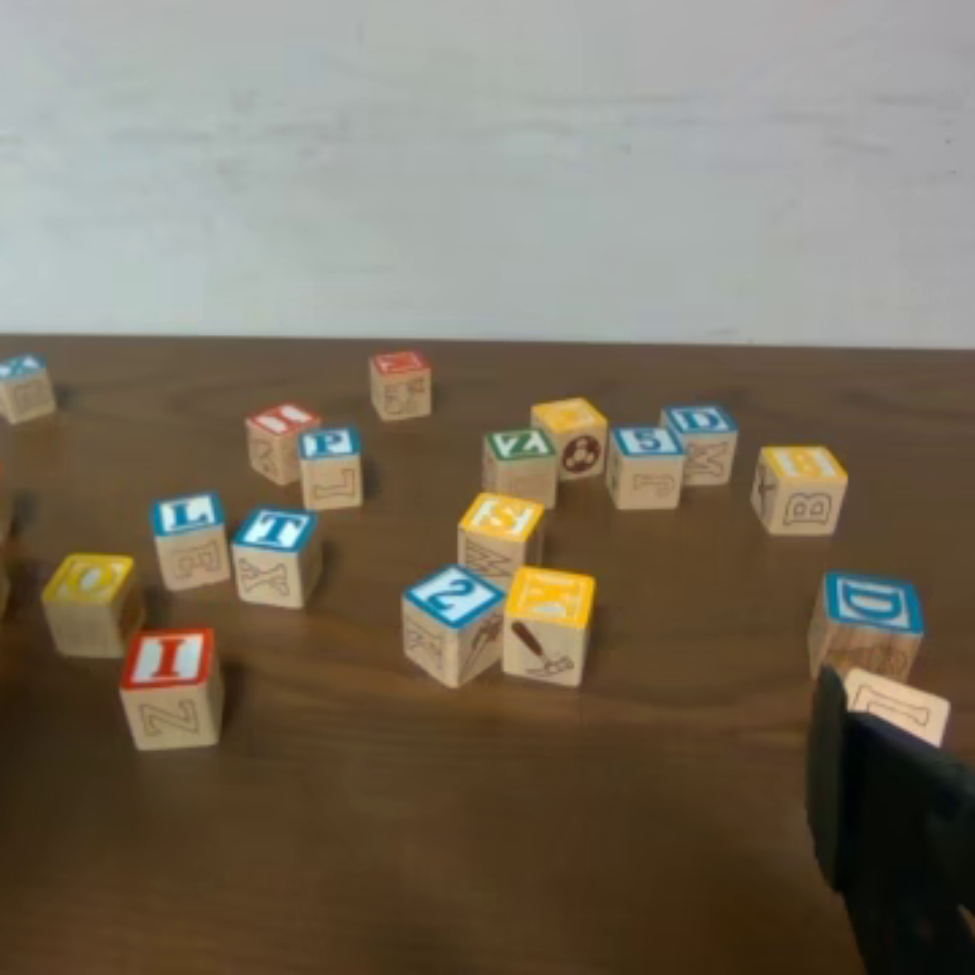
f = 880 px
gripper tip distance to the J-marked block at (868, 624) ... 28.4 cm
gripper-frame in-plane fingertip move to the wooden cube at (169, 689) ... 6.7 cm left / 11.8 cm down
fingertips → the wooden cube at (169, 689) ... 21.9 cm
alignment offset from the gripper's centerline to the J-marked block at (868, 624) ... 18.0 cm right / 10.5 cm down
